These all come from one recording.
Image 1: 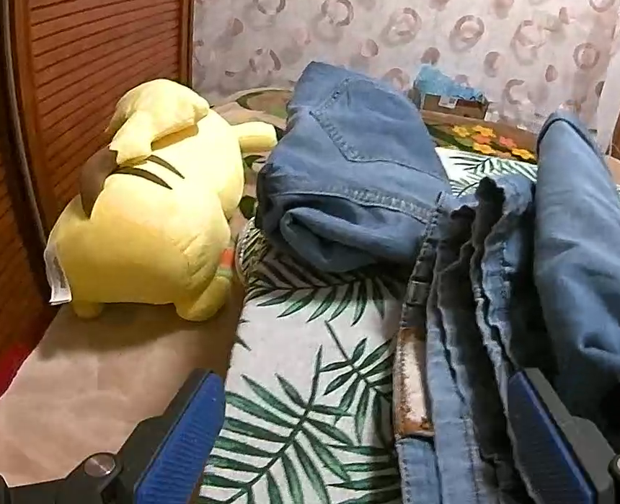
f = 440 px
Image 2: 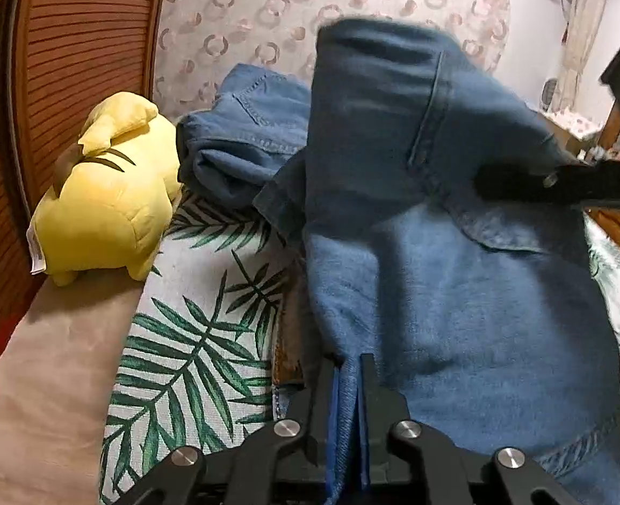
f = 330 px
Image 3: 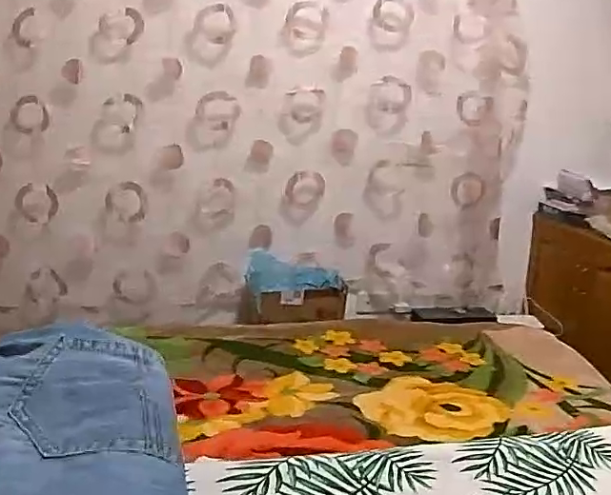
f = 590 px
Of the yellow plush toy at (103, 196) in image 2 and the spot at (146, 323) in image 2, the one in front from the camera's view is the spot at (146, 323) in image 2.
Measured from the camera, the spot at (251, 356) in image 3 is 129.5cm away.
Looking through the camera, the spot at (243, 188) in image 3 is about 202.8cm away.
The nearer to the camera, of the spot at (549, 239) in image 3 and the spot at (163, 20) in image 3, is the spot at (163, 20) in image 3.
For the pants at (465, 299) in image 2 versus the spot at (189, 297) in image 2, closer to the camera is the pants at (465, 299) in image 2.
